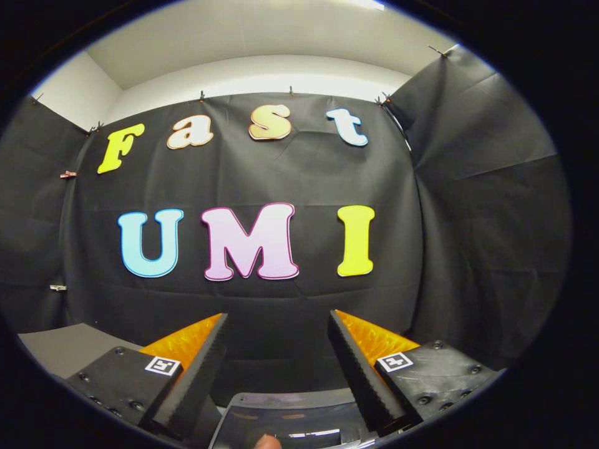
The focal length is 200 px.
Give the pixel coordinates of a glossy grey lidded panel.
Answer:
[289,415]

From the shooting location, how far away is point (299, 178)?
0.831 meters

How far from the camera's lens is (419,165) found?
897 mm

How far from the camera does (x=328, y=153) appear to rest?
87.7 cm

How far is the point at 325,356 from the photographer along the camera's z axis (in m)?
0.687

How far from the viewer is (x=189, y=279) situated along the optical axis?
68.8 centimetres

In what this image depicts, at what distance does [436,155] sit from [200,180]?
3.563 feet

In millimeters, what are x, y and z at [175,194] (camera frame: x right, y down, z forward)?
(-507, -147, 723)

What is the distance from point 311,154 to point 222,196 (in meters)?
0.438

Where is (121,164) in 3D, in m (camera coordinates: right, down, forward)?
(-0.845, -0.353, 0.668)

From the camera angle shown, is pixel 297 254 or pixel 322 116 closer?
pixel 297 254

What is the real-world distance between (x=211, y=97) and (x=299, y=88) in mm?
499

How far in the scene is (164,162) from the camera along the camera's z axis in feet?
2.390

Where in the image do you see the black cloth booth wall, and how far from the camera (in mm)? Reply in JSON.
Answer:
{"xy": [261, 168], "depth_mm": 812}

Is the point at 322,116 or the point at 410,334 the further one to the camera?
the point at 322,116

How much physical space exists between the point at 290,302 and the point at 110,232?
0.870 meters

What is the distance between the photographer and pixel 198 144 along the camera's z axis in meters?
0.775

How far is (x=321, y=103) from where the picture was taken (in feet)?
3.063

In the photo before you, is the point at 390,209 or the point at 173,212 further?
the point at 390,209
